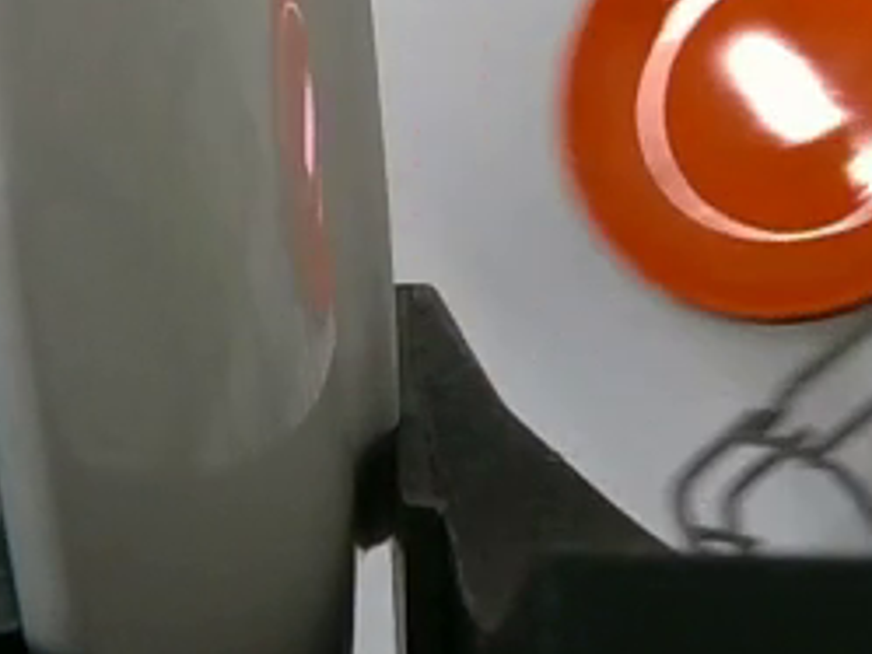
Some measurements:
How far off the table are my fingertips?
Around 301 mm
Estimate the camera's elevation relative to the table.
Around 421 mm
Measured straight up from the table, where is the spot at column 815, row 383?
Around 0 mm
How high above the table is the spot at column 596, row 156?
Around 17 mm
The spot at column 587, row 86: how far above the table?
Around 18 mm
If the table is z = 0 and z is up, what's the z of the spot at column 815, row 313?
Around 18 mm
